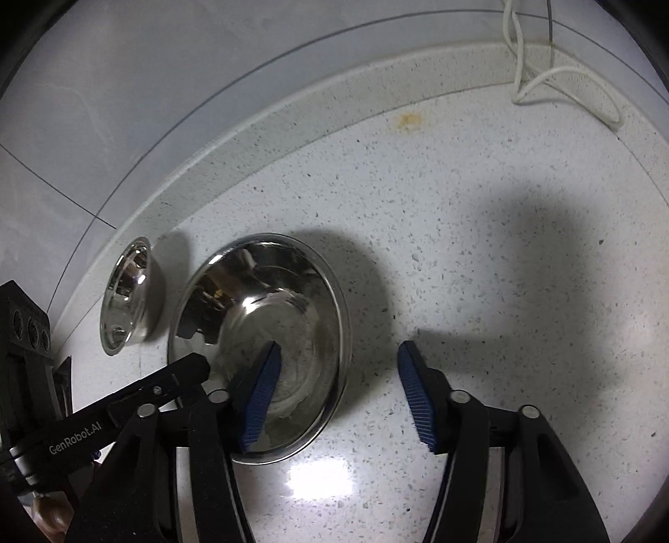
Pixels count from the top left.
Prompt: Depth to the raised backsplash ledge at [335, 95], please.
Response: I'd say 17.9 cm.

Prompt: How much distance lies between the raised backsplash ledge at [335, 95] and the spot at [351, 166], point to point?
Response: Looks like 7.0 cm.

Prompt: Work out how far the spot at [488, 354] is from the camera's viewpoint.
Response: Close to 10.8 cm.

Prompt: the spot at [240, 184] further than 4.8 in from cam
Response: yes

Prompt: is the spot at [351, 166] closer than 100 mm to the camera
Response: no

